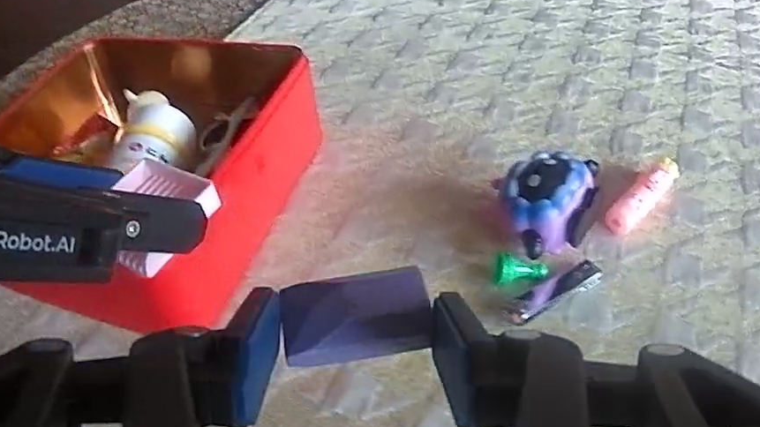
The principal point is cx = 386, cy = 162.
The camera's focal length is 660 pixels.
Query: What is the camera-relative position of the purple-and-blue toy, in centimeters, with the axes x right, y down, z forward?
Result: (8.8, 1.9, 30.1)
